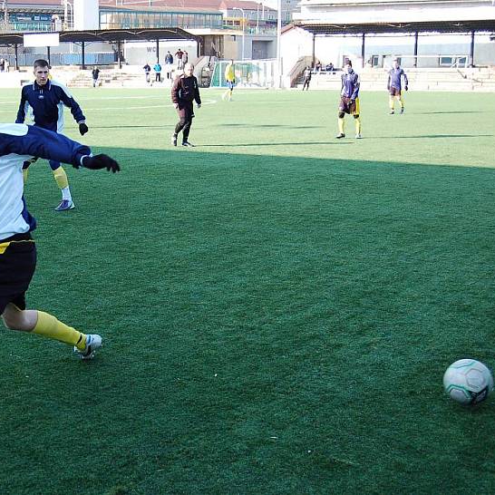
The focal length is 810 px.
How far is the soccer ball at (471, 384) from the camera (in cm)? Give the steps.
Edges: (442, 381), (493, 381)
Real size: about 26.8 cm
Size in pixels = 493 - 442 = 51 px
Distance = focal length * real size / size in pixels = 810 * 26.8 / 51 = 425.6 cm
